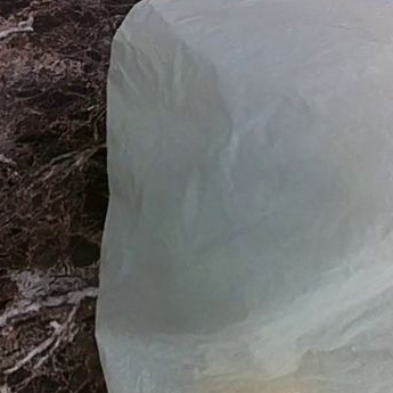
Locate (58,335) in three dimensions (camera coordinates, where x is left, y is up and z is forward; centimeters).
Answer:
(6.4, -6.4, 16.6)

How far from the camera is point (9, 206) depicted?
0.557 ft

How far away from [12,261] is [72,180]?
0.052 meters

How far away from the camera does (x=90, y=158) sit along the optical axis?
8.03 inches

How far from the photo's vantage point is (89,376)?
0.168m

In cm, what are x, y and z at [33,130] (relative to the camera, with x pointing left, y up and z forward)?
(8.4, 3.5, 18.8)

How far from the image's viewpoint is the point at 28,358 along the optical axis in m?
0.154

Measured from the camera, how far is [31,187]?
0.179 meters

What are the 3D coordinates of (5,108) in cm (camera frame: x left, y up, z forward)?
(9.8, 4.6, 18.1)

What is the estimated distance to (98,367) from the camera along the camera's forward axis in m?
0.172

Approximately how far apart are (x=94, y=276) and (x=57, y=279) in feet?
0.063

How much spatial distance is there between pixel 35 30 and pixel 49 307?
0.157 meters

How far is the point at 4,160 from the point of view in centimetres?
17.4

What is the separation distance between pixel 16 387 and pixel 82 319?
0.046 meters

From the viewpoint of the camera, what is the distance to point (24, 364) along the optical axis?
0.152 metres

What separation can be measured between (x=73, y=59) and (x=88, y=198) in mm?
87

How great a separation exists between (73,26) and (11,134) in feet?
0.288

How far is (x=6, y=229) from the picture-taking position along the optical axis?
16.6 centimetres

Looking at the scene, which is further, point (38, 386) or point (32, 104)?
point (32, 104)
